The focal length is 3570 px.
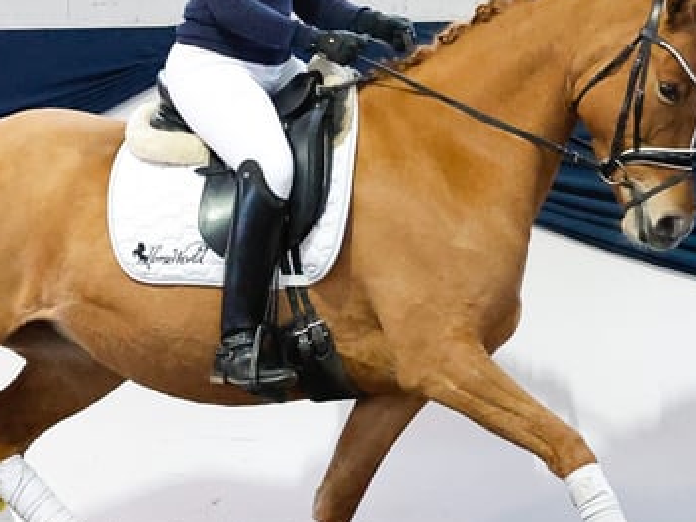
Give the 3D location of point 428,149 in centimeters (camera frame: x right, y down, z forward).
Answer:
(20, -28, 891)

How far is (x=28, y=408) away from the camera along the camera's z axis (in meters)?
10.0

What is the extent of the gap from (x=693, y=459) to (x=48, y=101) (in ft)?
8.15

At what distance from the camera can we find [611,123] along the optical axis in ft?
28.3

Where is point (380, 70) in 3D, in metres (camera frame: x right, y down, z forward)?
(0.08, -0.49, 9.19)

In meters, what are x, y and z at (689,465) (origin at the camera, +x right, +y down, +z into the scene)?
(1.07, 0.64, 11.18)

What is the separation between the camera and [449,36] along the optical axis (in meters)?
9.15

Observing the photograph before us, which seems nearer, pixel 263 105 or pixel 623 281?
pixel 263 105

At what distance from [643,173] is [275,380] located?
1.03 metres

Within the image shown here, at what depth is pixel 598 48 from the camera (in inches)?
345

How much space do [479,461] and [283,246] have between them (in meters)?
2.79

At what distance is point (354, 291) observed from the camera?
29.0ft

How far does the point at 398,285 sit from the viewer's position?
869 cm

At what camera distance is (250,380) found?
866 centimetres

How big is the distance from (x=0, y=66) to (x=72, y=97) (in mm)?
285

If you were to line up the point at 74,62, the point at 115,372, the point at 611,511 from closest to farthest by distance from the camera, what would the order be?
the point at 611,511 → the point at 115,372 → the point at 74,62

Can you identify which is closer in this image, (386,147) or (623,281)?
(386,147)

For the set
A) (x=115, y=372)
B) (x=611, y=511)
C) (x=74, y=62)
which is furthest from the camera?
(x=74, y=62)

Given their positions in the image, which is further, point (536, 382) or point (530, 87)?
point (536, 382)

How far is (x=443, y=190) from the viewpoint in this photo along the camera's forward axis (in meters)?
8.79

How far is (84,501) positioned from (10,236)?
273 centimetres

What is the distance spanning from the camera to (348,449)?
9435 mm

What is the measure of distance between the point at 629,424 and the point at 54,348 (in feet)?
7.11
